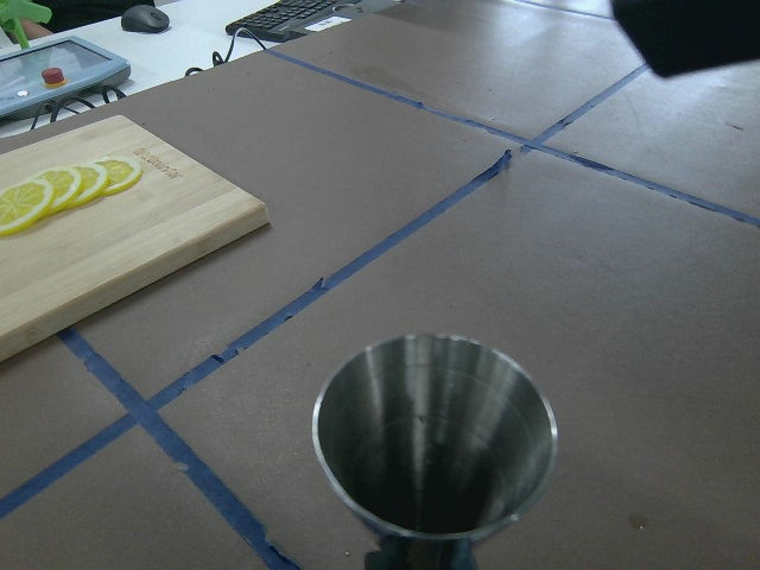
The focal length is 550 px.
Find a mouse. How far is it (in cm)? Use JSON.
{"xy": [144, 18], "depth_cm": 110.8}
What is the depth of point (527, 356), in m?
0.316
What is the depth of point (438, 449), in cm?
16.3
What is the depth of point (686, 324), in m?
0.333
